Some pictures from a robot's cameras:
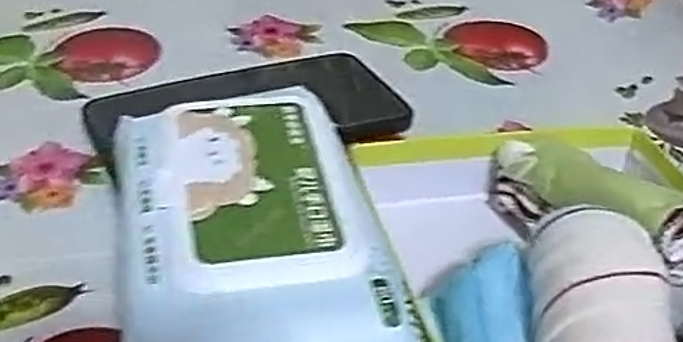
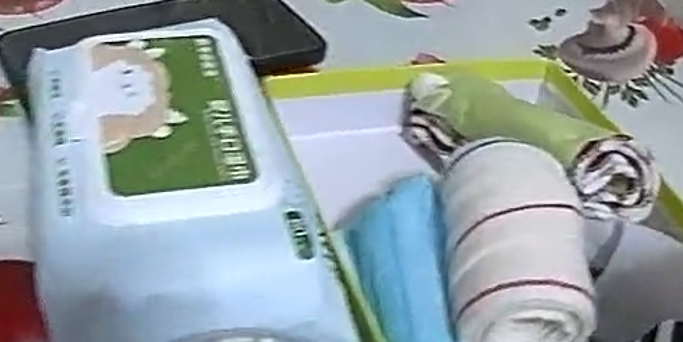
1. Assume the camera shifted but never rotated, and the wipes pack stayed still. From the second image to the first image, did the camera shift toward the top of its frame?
yes
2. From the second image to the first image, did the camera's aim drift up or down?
up
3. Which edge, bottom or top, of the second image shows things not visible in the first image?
bottom
